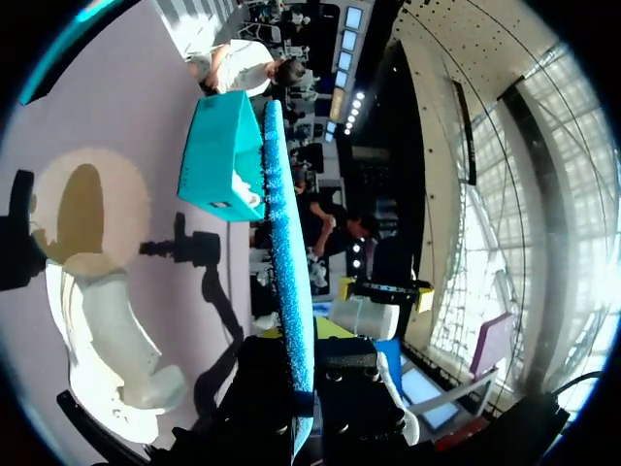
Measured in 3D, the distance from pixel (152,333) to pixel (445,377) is 520.2 centimeters.
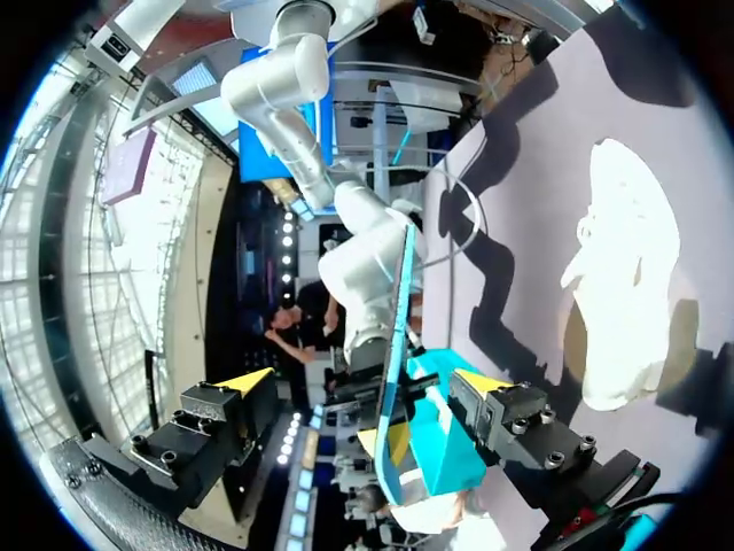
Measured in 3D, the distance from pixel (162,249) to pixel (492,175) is 602.4 centimeters.
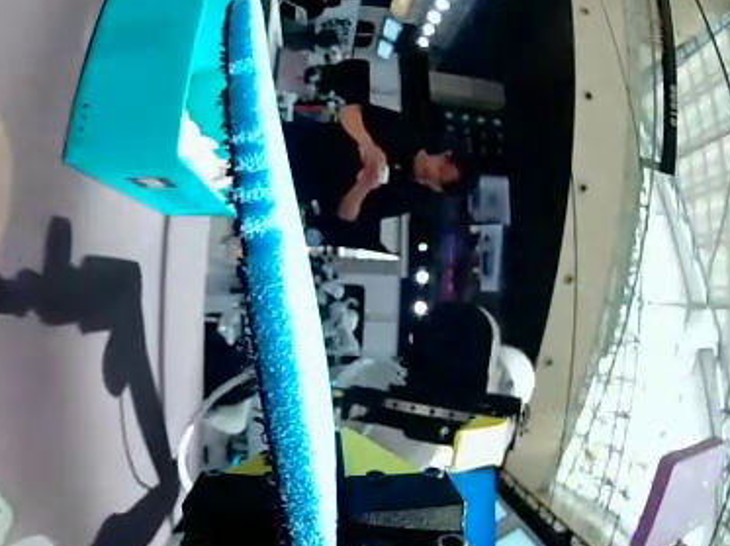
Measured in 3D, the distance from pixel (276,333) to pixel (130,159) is 40.3 centimeters.
